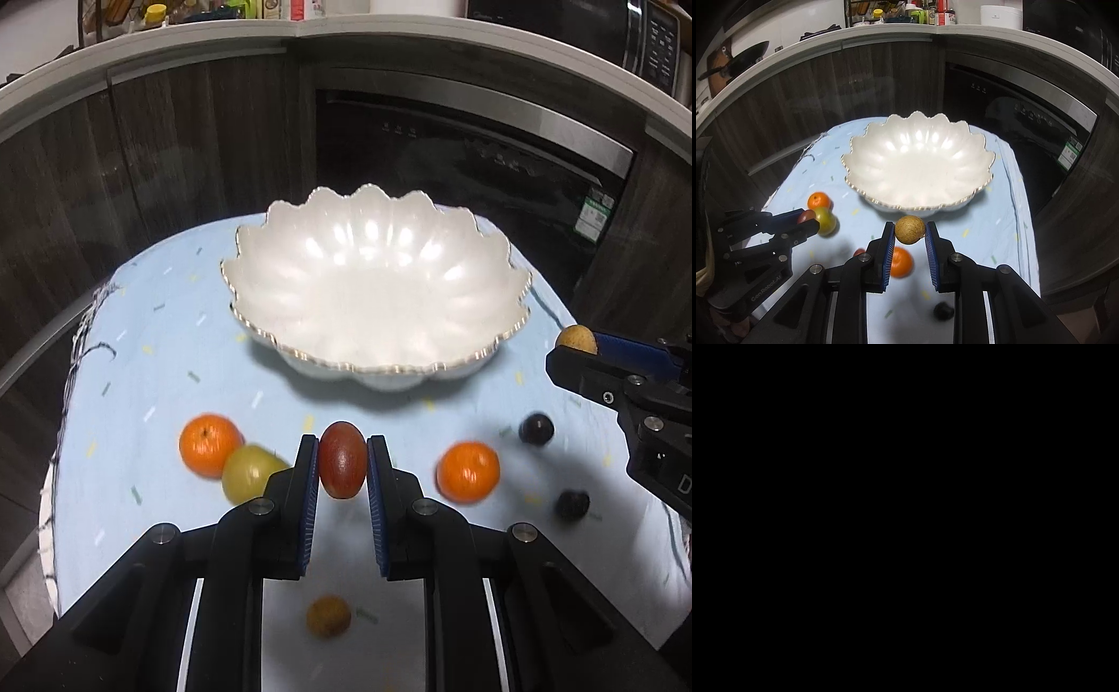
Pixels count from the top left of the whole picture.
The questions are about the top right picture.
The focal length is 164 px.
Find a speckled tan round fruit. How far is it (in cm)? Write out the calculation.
Location: (909, 229)
Edge pixels: (894, 230), (925, 230)
Apparent size = 925 - 894 = 31 px
Real size ≈ 2.2 cm
Distance from the camera = focal length × real size / apparent size = 164 × 2.2 / 31 = 11.6 cm
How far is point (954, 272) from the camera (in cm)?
7.1
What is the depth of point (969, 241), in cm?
23.1
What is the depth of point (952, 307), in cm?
15.6
